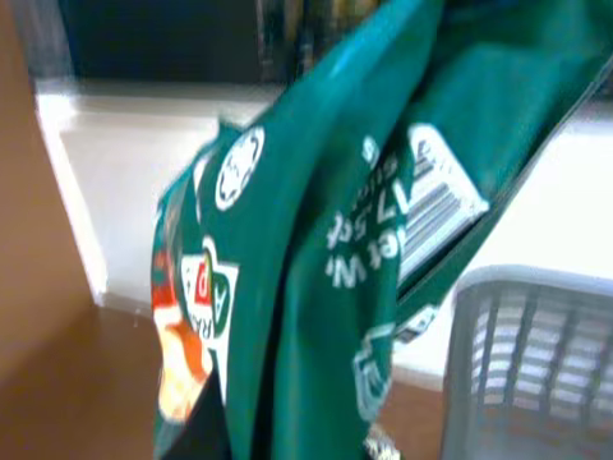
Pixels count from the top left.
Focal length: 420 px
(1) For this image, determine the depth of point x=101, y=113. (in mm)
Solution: 640 mm
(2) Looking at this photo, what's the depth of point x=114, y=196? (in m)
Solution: 0.702 m
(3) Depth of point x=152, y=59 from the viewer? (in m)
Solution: 0.689 m
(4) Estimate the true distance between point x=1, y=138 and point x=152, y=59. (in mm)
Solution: 269 mm
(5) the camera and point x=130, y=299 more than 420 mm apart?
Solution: Yes
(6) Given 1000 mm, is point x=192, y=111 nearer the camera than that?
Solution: Yes
